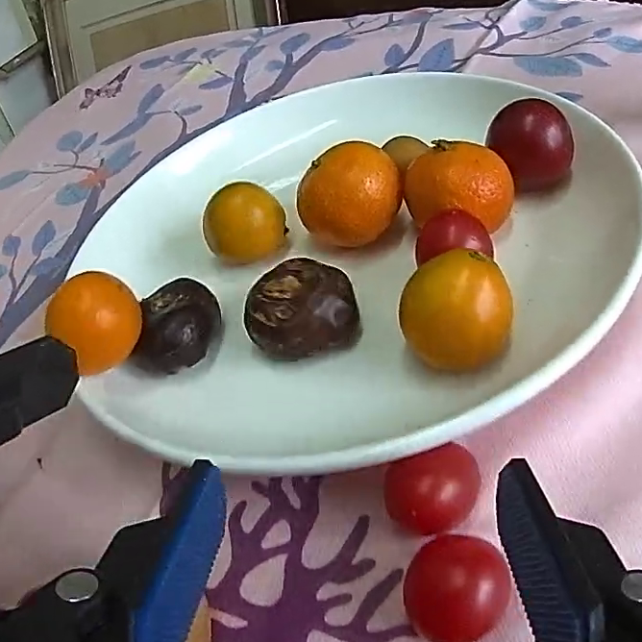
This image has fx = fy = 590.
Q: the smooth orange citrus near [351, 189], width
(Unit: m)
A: That'd be about 0.045 m.
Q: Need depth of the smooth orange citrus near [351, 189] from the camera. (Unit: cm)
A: About 23.4 cm.
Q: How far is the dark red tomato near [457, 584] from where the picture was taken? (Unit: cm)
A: Maybe 14.0 cm.
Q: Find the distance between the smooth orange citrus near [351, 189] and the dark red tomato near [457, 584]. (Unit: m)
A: Around 0.155 m, point to point.
